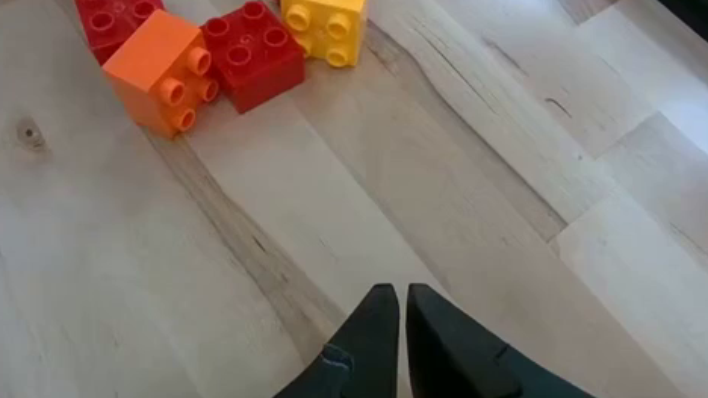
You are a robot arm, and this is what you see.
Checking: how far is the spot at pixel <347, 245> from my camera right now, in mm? Approximately 182mm.
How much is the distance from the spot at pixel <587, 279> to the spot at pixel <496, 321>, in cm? It's about 4.0cm.
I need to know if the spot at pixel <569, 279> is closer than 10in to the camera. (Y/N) Y
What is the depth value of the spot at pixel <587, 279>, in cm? Roughly 18.1cm.
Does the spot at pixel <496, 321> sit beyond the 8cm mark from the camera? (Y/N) Y
